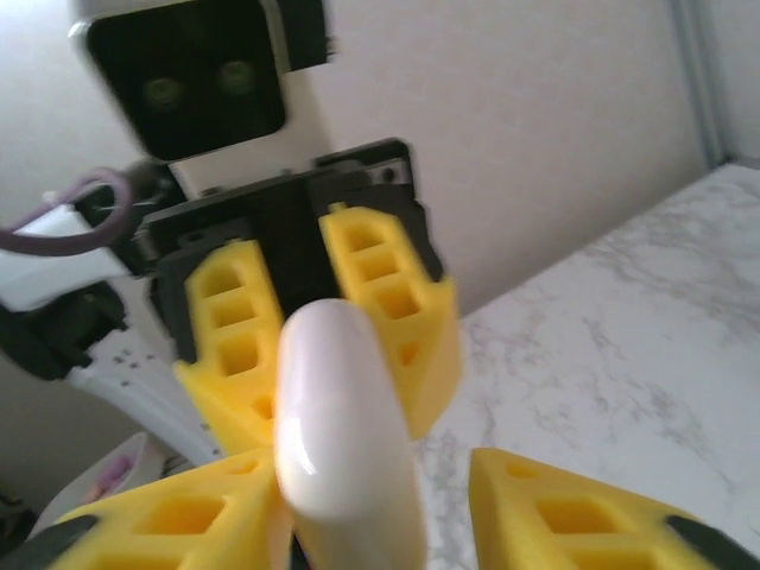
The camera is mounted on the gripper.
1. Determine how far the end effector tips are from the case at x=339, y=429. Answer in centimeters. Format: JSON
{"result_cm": 2.6}
